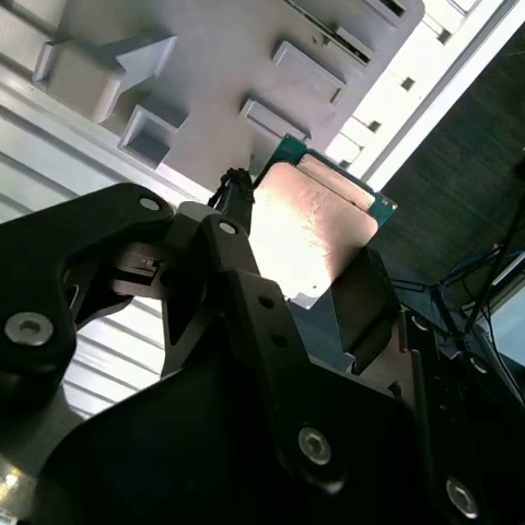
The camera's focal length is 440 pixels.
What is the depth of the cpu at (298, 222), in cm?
15.8
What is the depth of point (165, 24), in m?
0.311
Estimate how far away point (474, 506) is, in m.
0.068
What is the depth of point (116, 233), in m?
0.094
